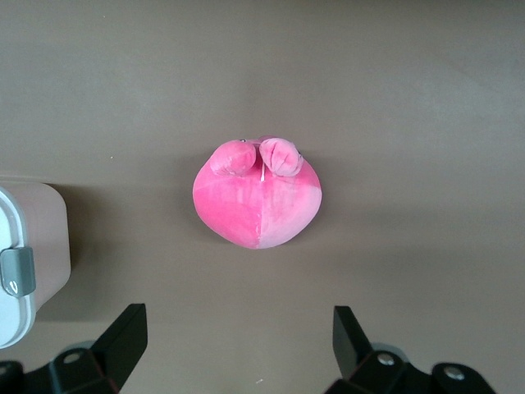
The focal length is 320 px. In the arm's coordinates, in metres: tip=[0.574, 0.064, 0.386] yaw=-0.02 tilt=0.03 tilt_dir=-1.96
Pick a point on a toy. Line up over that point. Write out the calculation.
Toy: pixel (258, 194)
Going straight down, the gripper lands at: (256, 215)
Error right in the picture ≈ 0.003 m
Error up in the picture ≈ 0.029 m
Picture right, in the arm's axes = (cos(yaw), sin(yaw)) = (cos(-0.02), sin(-0.02)) = (1.000, -0.020)
Picture up, in the arm's axes = (-sin(yaw), cos(yaw)) = (0.020, 1.000)
Move = error right × picture right + error up × picture up = 0.003 × (1.000, -0.020) + 0.029 × (0.020, 1.000) = (0.004, 0.029) m
New position = tip + move = (0.574, 0.064) + (0.004, 0.029) = (0.578, 0.093) m
Length of the move = √(0.004² + 0.029²) = 0.029 m
Already lined up (within 0.02 m)? 0.029 ≥ 0.02, so no
